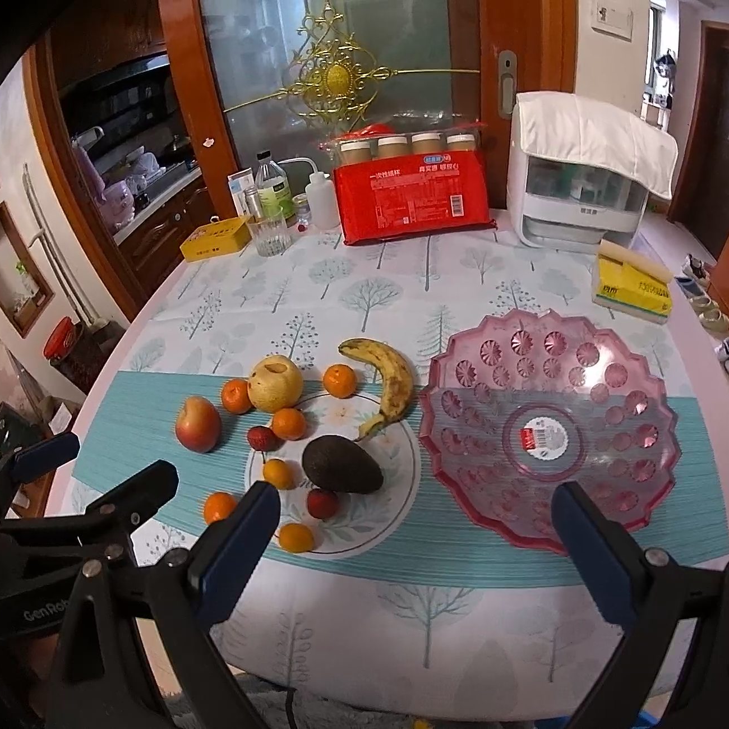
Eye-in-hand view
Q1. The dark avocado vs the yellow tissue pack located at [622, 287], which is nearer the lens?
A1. The dark avocado.

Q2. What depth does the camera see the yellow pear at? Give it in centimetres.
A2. 36.3 cm.

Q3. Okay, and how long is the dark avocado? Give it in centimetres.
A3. 7.9 cm.

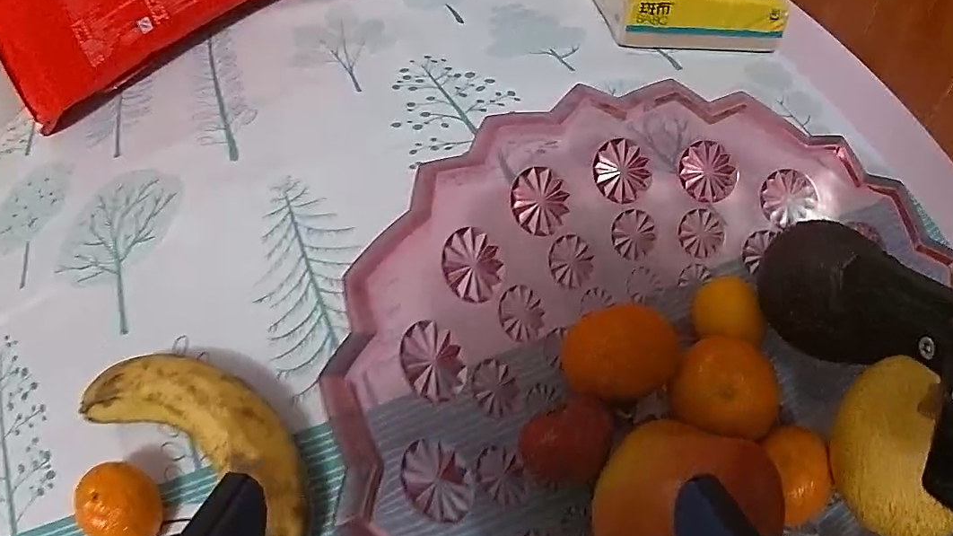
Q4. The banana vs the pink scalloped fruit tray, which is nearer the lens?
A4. The banana.

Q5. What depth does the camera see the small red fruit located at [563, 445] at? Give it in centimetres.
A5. 18.4 cm.

